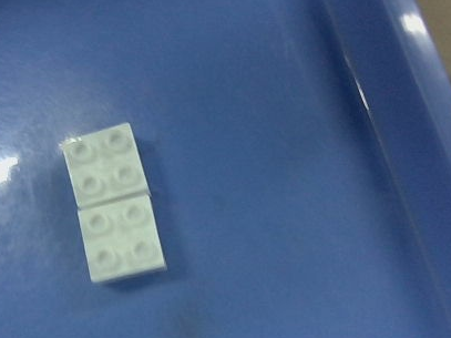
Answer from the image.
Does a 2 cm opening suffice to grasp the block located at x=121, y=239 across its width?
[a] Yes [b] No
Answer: [b]
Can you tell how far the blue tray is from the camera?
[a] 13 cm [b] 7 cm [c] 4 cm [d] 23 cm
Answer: [d]
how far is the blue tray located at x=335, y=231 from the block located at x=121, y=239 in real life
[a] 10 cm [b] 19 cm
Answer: [a]
